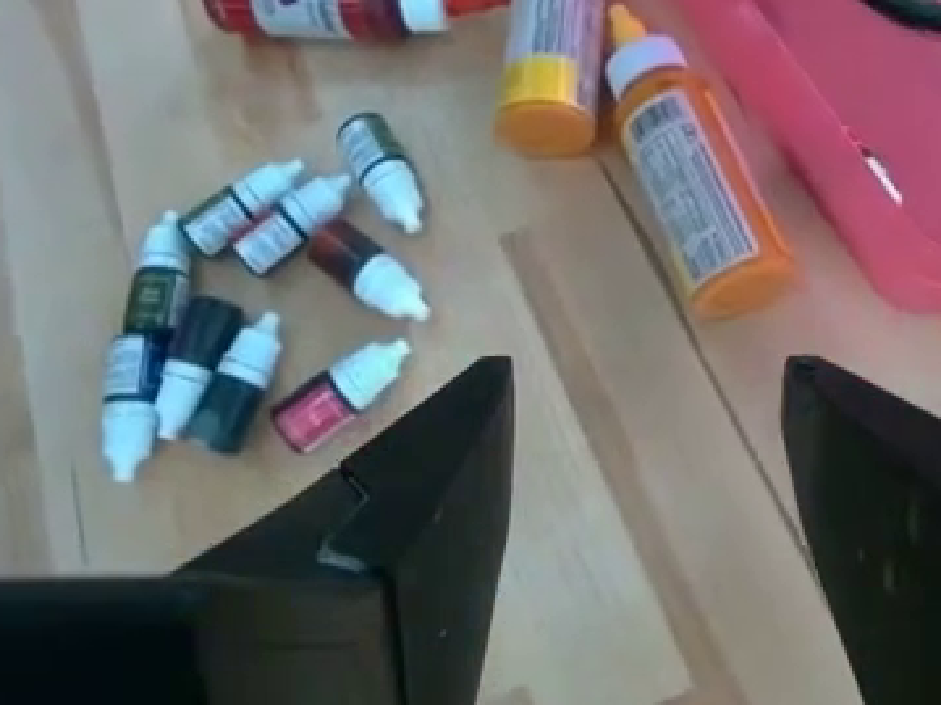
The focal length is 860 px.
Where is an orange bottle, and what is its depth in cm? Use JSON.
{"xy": [732, 258], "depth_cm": 25.1}
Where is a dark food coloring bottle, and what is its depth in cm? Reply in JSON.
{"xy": [342, 391], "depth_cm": 27.1}
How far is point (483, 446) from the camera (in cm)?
8.3
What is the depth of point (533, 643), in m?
0.248
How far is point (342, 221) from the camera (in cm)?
29.8
